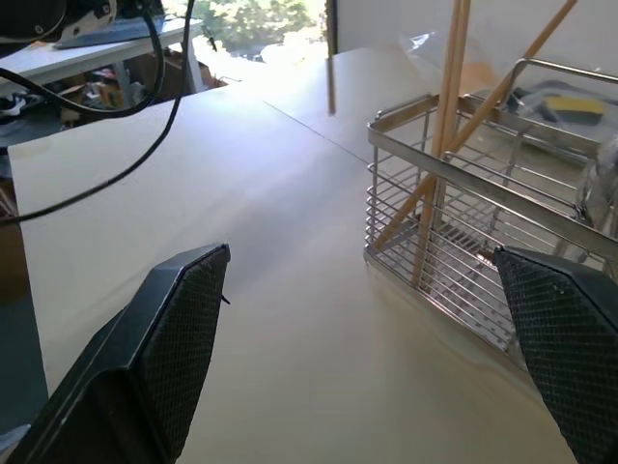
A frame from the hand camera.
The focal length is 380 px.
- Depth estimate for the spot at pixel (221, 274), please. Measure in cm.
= 9.6
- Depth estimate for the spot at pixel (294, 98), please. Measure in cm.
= 67.6
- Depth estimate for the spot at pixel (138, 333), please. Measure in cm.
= 6.1
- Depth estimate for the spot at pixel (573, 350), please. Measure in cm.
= 7.0
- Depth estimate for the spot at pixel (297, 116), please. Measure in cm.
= 61.7
